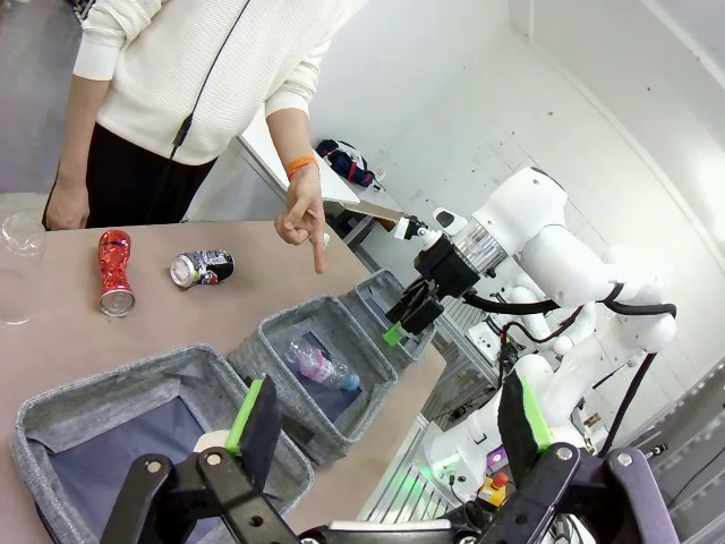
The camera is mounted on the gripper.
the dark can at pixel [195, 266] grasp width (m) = 0.058
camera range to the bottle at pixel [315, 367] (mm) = 655
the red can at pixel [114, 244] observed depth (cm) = 51.0
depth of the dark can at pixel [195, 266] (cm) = 62.2
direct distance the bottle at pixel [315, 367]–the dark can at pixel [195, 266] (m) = 0.255
